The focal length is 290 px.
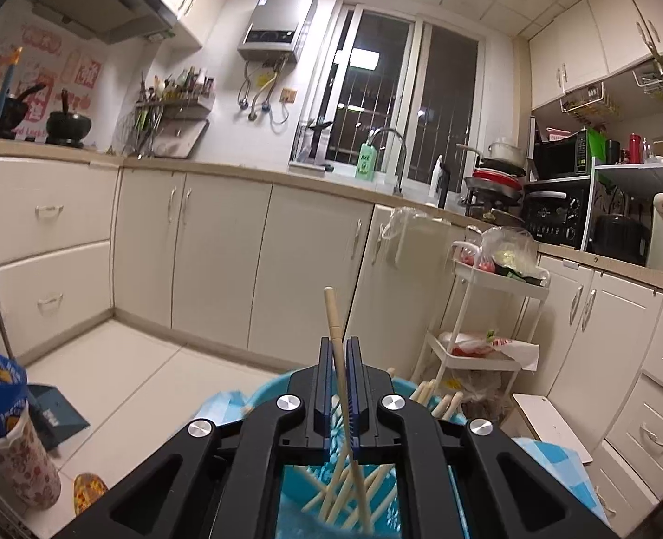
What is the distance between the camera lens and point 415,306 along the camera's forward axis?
1.05 m

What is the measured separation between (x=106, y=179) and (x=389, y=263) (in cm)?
130.5

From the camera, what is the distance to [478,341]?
2.886 feet

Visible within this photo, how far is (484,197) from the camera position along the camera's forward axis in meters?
1.28

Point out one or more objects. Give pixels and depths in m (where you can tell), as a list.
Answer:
- white trolley (477, 364): 0.883 m
- wooden chopstick (335, 325)

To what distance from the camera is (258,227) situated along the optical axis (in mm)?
1090

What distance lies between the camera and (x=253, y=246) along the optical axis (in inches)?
43.46

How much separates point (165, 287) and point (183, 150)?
2.844 ft

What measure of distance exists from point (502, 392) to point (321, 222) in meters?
1.04

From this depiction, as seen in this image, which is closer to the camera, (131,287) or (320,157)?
(131,287)

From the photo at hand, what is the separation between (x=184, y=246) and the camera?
111.1 cm

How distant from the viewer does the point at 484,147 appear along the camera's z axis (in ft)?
5.08

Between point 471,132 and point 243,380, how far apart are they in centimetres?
201.6

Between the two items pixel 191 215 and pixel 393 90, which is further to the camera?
pixel 393 90

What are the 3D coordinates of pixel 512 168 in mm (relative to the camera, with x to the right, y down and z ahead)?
(967, -548, 1242)

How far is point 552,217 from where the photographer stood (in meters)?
1.16

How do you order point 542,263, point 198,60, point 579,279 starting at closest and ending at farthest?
point 579,279, point 542,263, point 198,60

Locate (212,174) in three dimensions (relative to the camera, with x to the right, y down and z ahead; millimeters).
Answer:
(-487, -389, 1051)
